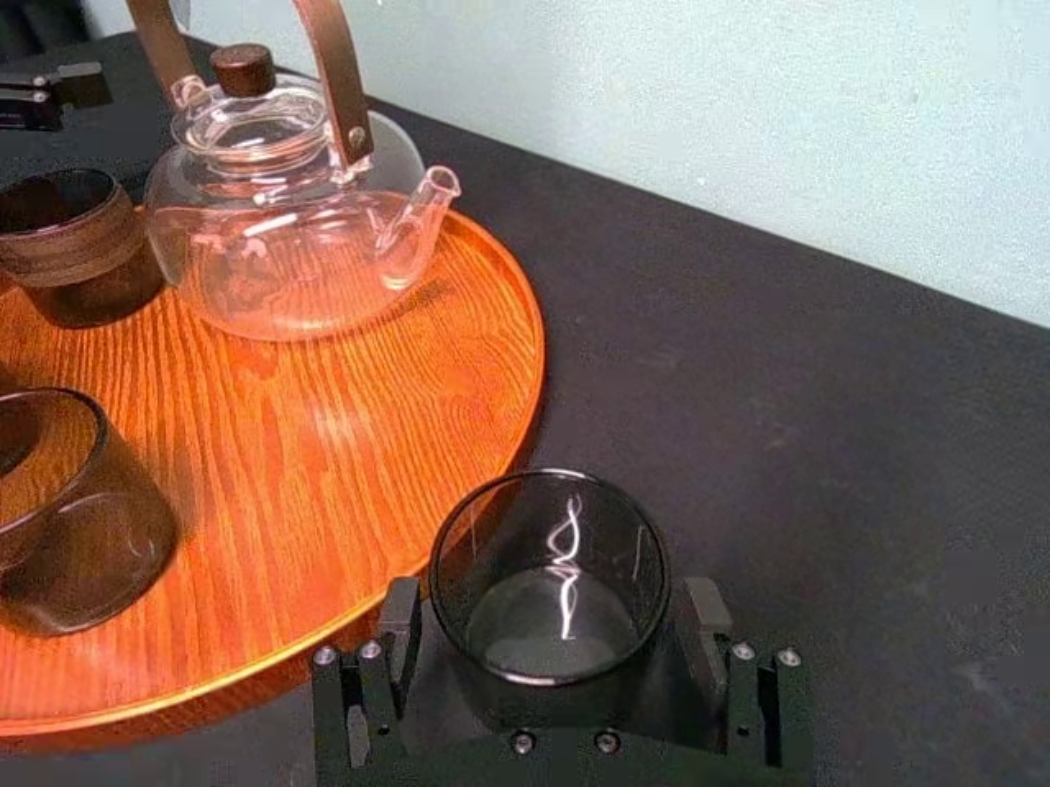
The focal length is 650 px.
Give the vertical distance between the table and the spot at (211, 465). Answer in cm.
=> 0.0 cm.
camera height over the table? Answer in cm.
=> 21.4 cm.
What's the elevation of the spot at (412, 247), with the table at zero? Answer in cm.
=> 5.0 cm.
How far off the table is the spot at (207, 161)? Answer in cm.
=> 8.8 cm.
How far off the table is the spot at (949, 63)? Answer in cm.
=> 10.3 cm.
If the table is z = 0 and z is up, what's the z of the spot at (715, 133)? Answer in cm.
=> 4.4 cm.
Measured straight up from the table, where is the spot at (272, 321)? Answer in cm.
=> 2.3 cm.
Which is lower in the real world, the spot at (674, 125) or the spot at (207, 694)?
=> The spot at (207, 694).
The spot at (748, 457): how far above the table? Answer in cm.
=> 0.0 cm.
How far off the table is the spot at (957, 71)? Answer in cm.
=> 10.0 cm.
